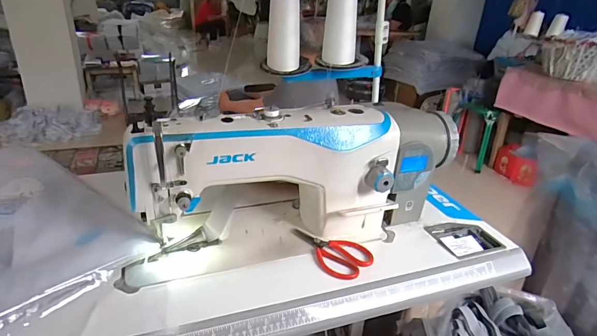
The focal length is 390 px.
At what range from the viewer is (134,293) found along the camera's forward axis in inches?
22.46

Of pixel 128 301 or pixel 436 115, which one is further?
pixel 436 115

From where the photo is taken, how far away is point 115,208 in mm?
731

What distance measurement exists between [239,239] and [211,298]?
0.141m

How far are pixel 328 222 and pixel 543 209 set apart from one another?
581 millimetres

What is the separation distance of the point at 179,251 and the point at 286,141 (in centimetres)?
27.1

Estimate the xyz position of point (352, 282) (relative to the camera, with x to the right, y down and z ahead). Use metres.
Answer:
(0.086, 0.183, 0.618)

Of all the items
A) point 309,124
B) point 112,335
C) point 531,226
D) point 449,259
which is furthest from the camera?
point 531,226

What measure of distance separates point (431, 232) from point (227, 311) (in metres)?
0.421

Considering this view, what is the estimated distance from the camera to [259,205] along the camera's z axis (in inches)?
31.69

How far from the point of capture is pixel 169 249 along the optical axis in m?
0.661

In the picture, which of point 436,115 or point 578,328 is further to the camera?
point 578,328

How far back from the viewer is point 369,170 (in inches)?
26.52

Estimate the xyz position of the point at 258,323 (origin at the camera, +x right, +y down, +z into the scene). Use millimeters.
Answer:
(-58, 222, 550)

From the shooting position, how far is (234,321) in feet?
1.787

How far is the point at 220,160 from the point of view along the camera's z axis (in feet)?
1.923

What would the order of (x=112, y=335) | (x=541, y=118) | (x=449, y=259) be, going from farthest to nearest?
(x=541, y=118), (x=449, y=259), (x=112, y=335)

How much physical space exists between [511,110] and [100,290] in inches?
105.37

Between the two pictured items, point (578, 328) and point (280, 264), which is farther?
point (578, 328)

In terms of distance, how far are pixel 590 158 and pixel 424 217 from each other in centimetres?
41.4

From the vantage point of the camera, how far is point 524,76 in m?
2.494

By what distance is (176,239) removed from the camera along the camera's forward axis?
68.5 cm

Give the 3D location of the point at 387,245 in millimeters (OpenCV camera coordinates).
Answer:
(163, 142, 711)
